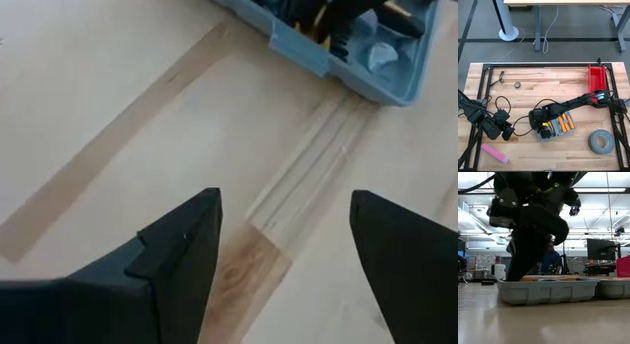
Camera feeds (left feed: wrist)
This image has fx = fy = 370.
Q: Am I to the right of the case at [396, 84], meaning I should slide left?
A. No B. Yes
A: A
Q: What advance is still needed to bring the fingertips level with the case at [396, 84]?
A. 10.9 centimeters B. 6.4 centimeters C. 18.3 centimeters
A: C
